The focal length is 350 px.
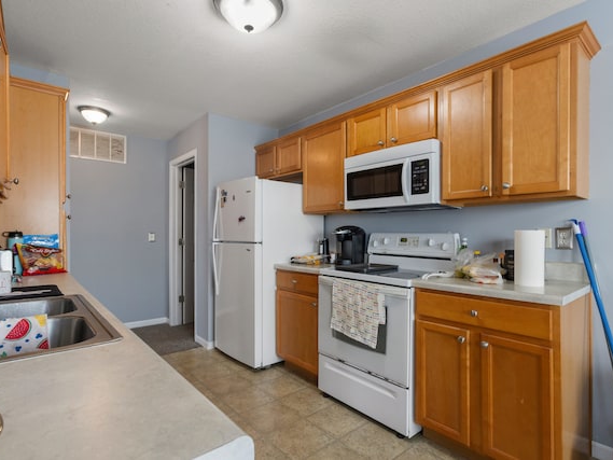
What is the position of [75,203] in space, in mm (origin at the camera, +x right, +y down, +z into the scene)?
(-2611, -306, 4009)

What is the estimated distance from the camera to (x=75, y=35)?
2.23 metres

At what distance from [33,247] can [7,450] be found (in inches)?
90.5

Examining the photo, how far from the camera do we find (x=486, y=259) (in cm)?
210

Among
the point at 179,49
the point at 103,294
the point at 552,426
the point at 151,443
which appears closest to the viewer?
the point at 151,443

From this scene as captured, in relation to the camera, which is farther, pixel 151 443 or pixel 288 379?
pixel 288 379

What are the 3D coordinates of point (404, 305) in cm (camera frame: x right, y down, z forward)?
(57, 43, 199)

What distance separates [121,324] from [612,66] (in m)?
2.58

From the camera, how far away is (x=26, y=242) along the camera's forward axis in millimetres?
2306

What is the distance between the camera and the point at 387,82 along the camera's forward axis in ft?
9.39

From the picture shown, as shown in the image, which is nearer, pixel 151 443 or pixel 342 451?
pixel 151 443

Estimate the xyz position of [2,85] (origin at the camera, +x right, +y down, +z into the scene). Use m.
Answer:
(-1.08, -0.51, 1.26)

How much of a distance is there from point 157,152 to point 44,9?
8.68ft

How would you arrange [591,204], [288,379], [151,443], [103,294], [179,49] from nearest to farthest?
[151,443], [591,204], [179,49], [288,379], [103,294]

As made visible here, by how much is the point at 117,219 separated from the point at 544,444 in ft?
14.7

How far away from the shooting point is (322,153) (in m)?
3.02

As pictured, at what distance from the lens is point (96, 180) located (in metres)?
4.13

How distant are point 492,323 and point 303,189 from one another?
201 cm

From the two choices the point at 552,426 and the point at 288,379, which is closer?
the point at 552,426

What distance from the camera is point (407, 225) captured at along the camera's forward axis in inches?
107

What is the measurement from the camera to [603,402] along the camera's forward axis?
1797 mm

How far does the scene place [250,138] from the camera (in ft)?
12.8

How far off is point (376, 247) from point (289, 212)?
2.82 feet
